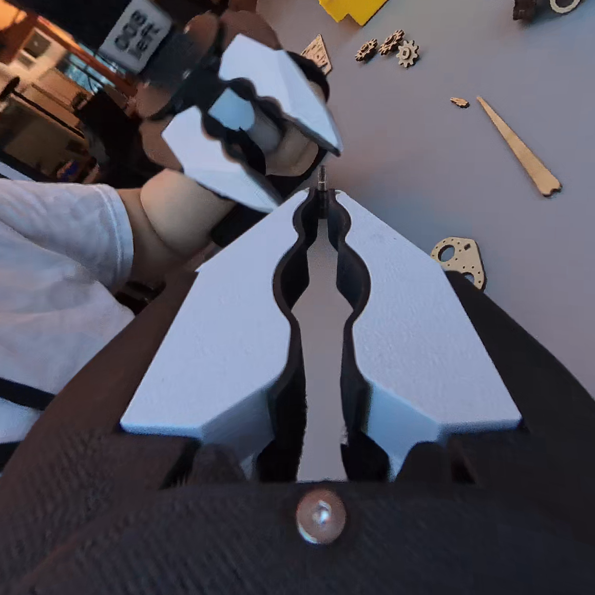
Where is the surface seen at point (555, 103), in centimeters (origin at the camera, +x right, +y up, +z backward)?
(13.8, 10.4, -19.6)

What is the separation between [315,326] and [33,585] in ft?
0.738

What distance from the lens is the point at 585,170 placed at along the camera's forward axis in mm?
170

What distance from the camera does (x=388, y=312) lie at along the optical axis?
0.280 feet

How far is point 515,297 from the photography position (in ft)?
0.572

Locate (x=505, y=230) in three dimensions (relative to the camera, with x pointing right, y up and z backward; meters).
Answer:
(0.102, 0.034, -0.190)

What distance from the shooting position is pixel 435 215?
23.2cm

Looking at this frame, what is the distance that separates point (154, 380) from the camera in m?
0.077

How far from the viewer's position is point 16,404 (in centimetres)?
28.8

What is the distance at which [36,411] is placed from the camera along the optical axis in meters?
0.293

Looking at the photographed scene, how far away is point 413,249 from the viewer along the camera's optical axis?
100 mm

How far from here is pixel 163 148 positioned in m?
0.215

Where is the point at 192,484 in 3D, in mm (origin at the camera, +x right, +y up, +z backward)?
(-14, -25, -64)
